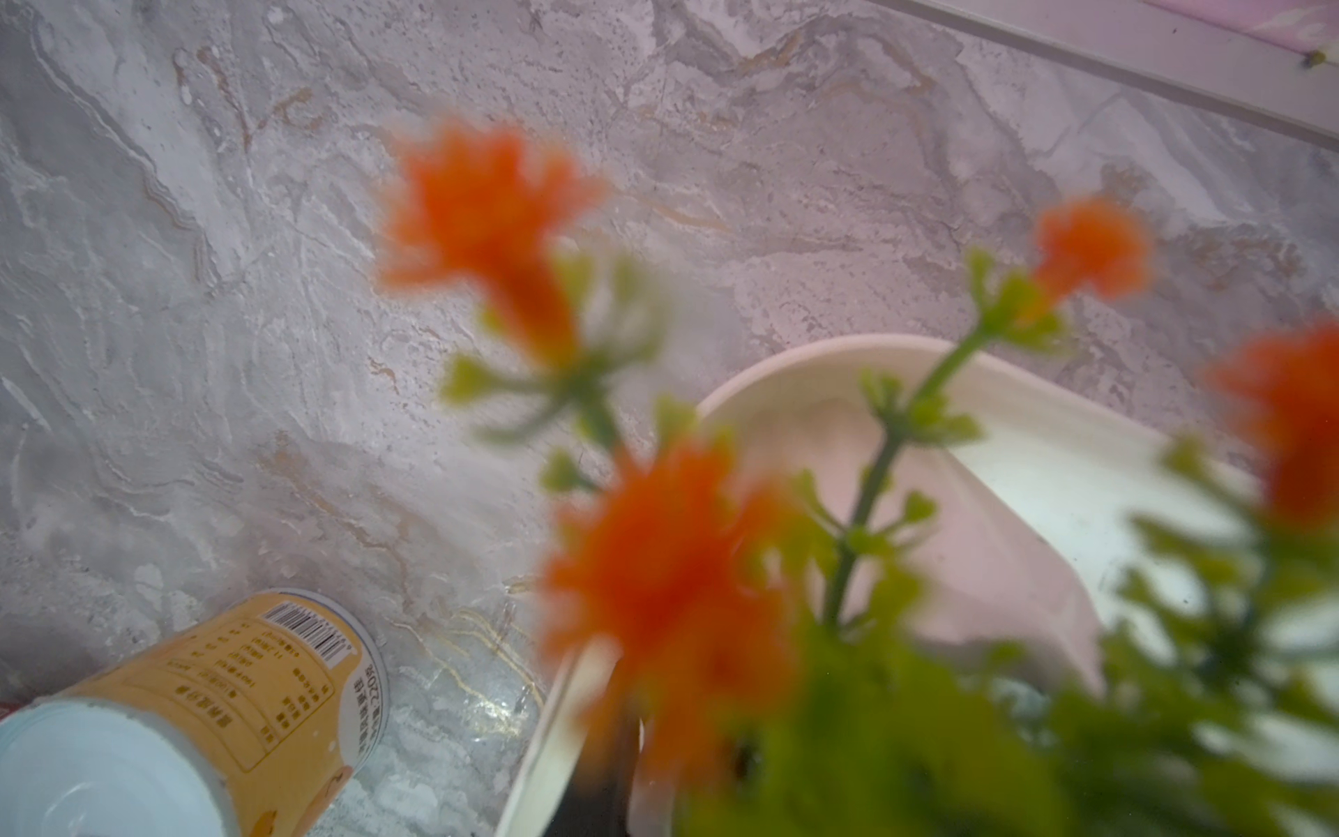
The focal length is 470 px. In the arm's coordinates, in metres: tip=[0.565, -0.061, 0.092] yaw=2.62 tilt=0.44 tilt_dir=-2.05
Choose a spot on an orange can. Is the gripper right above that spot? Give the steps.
Orange can: pixel (216, 739)
Spot straight below the gripper: (668, 555)
Offset right in the picture ≈ -0.114 m
Offset up in the picture ≈ -0.027 m
Picture right, in the arm's axes = (cos(yaw), sin(yaw)) = (cos(2.62), sin(2.62)) = (-0.867, 0.498)
Picture up, in the arm's axes = (-sin(yaw), cos(yaw)) = (-0.498, -0.867)
Move = offset right × picture right + offset up × picture up = -0.114 × (-0.867, 0.498) + (-0.027) × (-0.498, -0.867) = (0.112, -0.033) m
New position = tip + move = (0.565, -0.061) + (0.112, -0.033) = (0.677, -0.094) m
Distance to move = √(0.112² + (-0.033)²) = 0.117 m
Lined up (within 0.02 m)? 0.117 ≥ 0.02, so no
